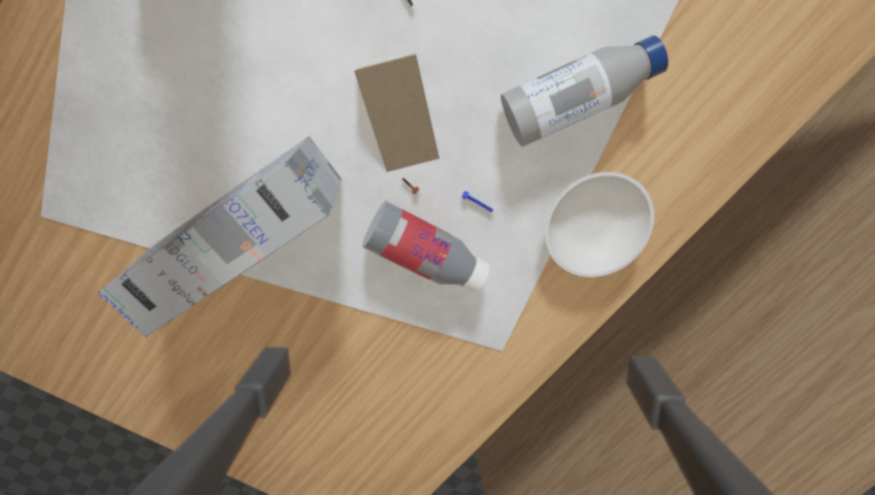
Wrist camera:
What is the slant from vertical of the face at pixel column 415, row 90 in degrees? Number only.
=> 69
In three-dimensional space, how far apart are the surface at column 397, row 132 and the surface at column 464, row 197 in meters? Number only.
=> 0.081
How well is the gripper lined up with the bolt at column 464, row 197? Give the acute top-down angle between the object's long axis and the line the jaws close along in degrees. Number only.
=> 32
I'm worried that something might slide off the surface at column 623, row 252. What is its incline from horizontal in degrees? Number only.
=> 59
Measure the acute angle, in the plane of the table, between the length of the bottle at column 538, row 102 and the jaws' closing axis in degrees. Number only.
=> 24
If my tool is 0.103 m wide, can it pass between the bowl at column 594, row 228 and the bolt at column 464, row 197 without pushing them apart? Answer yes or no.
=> No.
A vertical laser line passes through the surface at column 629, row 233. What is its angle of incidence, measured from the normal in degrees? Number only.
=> 50
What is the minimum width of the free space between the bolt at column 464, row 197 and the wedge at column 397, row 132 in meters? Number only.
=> 0.036
